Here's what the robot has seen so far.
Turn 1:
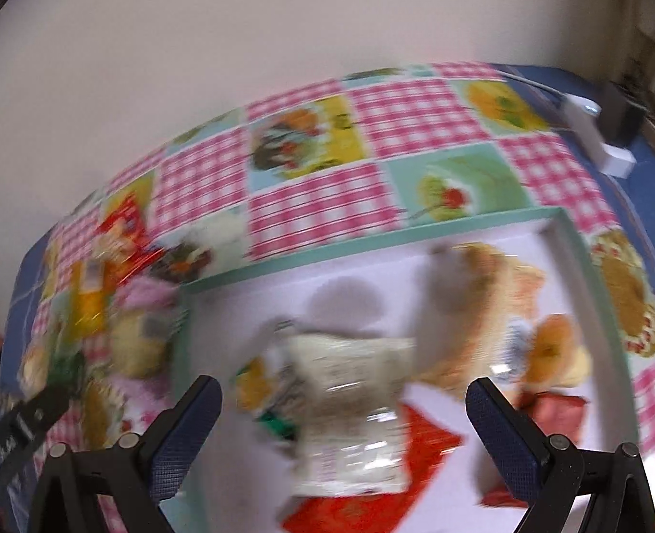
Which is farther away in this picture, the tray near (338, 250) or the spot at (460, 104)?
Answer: It would be the spot at (460, 104).
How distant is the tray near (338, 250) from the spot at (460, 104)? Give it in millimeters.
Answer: Approximately 239 mm.
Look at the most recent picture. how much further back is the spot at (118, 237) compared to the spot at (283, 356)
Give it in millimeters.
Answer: Looks like 70 mm.
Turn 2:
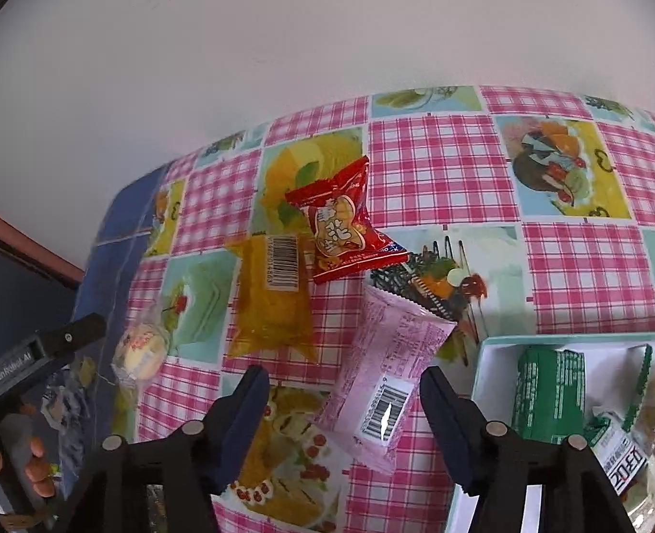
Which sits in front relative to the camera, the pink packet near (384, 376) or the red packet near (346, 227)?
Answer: That's the pink packet.
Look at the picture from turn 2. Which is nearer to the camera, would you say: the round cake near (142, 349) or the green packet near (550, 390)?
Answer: the green packet
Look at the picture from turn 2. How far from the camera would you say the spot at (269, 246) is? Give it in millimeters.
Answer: 209 mm from the camera.
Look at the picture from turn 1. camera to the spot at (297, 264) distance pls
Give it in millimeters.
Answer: Somewhere near 199 mm.
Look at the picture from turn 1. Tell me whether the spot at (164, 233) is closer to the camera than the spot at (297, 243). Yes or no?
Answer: no
